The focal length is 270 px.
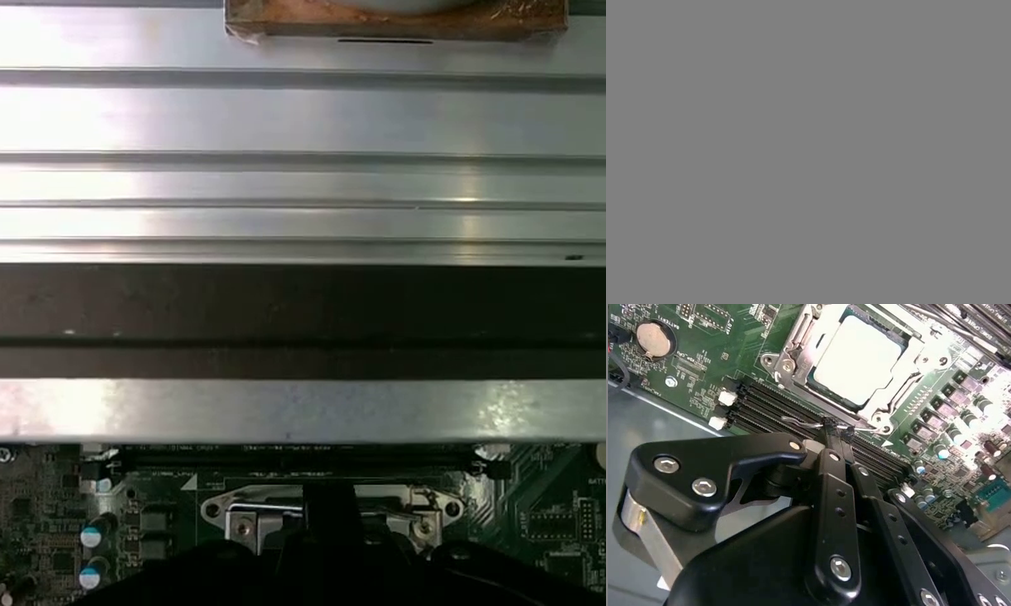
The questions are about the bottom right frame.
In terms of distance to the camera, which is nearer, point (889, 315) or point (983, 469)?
point (889, 315)

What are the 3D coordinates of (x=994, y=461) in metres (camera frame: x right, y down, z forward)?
(0.141, 0.004, 0.200)

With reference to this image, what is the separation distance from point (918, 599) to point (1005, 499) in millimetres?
193

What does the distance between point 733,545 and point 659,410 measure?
0.15 meters

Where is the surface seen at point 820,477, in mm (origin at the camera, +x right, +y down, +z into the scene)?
(4, 8, 100)

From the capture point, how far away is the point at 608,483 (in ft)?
0.82

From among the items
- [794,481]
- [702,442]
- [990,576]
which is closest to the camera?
[702,442]

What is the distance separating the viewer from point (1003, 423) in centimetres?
18.3

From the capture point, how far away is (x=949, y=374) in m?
0.17

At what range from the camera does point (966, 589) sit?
0.08 meters

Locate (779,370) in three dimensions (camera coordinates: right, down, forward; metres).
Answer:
(-0.019, -0.053, 0.170)

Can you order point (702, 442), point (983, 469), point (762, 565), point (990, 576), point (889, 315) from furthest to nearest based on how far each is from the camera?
1. point (983, 469)
2. point (990, 576)
3. point (889, 315)
4. point (702, 442)
5. point (762, 565)

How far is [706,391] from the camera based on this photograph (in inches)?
7.27

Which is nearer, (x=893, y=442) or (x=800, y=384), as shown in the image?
(x=800, y=384)

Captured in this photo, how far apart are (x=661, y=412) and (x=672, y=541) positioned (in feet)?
0.47

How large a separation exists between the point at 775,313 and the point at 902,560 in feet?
0.48

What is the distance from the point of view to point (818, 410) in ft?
0.61

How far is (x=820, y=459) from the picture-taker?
0.12 m

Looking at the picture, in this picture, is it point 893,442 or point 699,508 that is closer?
point 699,508

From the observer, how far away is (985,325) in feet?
0.49

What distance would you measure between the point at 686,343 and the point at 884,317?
12.1cm

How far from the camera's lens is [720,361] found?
0.567 feet

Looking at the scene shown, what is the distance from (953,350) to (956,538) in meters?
0.16
